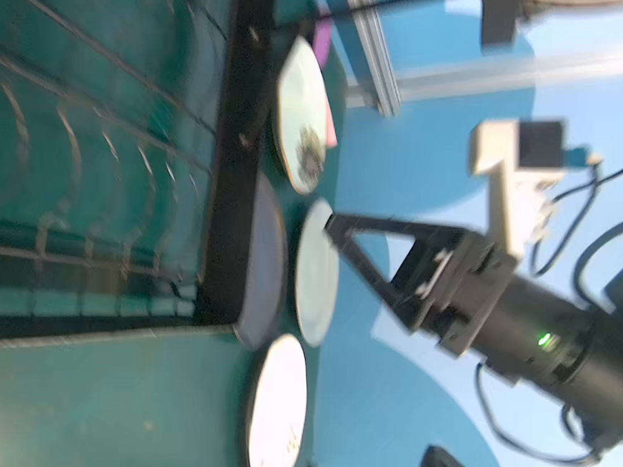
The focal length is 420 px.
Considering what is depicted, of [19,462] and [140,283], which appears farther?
[140,283]

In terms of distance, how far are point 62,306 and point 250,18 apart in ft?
0.946

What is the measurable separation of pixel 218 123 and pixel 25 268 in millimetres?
217

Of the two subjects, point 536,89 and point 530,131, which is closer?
point 530,131

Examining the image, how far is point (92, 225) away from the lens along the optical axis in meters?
0.267

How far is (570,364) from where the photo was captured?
0.280m

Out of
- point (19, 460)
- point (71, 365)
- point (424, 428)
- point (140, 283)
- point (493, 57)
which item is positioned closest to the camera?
point (19, 460)

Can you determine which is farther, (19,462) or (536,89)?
(536,89)

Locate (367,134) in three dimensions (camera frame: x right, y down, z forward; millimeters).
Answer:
(106, -195, 959)

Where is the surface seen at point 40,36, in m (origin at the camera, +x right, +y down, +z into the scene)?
(-0.160, -0.109, 0.216)

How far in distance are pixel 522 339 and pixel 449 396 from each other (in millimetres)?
591

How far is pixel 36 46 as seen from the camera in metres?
0.215

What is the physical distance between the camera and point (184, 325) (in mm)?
332

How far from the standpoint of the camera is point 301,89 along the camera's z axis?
2.042ft

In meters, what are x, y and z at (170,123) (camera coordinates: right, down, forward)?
(-0.124, -0.089, 0.347)

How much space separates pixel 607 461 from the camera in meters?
0.760

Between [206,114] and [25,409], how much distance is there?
0.283 m

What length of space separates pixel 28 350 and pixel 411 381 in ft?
2.377

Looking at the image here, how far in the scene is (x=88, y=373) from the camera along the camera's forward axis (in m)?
0.274

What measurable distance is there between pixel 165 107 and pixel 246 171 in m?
0.088

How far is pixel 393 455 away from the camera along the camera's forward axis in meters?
0.821

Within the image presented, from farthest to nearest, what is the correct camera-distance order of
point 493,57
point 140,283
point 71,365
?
point 493,57 → point 140,283 → point 71,365

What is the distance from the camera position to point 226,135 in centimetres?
37.8
